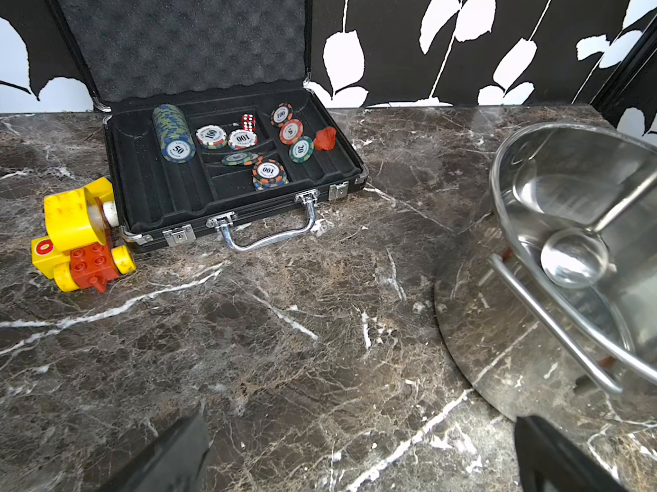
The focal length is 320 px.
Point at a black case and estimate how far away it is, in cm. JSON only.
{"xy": [178, 201], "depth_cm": 37.6}
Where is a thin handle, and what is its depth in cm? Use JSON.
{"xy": [514, 284], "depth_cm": 21.4}
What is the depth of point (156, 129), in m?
0.41
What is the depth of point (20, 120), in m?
0.43
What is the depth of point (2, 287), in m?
0.31
